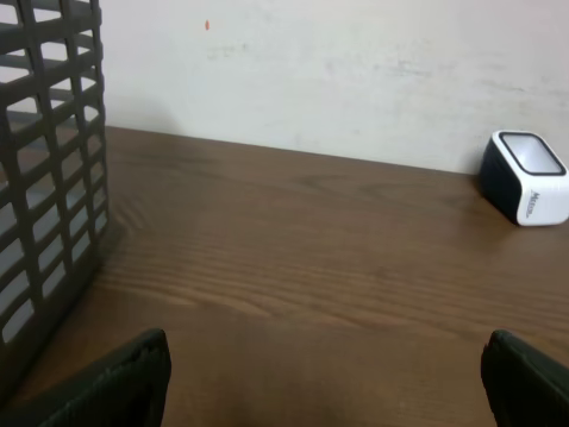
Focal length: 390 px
Counting only the direction the gripper points, the basket at 24,165 is ahead of the jaw tips by 136 mm.
Relative to the end effector, the basket at 24,165 falls on the left.
